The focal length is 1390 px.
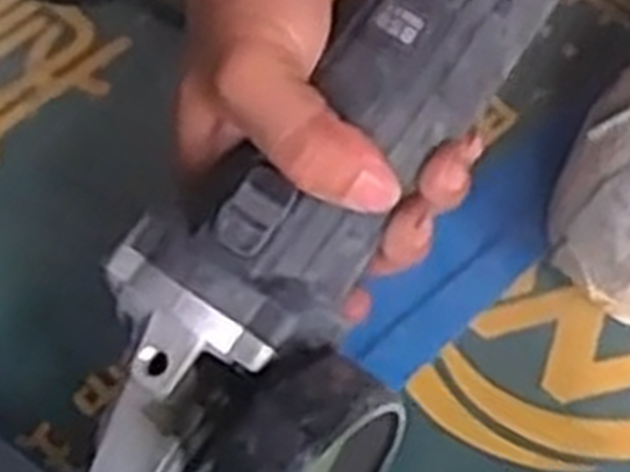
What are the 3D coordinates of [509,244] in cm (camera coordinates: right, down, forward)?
(7.9, 0.3, 56.0)

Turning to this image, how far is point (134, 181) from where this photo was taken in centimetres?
59.7

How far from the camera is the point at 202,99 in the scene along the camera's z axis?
1.494ft

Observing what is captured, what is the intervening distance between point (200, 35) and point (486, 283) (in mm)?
167

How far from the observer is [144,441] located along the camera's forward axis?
426mm

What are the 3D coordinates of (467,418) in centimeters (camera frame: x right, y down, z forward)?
(5.8, 6.9, 52.5)

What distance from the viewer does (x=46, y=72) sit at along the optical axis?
0.641m

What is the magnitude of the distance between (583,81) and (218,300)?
255mm

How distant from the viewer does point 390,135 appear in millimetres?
445

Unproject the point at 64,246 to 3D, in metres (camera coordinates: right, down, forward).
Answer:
(-0.104, 0.004, 0.587)

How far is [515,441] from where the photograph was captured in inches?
20.37

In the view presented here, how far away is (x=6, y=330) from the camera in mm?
570

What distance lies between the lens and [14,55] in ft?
2.125

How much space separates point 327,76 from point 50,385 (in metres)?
0.187

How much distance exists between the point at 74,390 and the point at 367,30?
0.196 m

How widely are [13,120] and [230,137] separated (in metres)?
0.204

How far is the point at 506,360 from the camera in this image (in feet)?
1.752

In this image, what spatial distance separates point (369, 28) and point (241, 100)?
5.2 cm
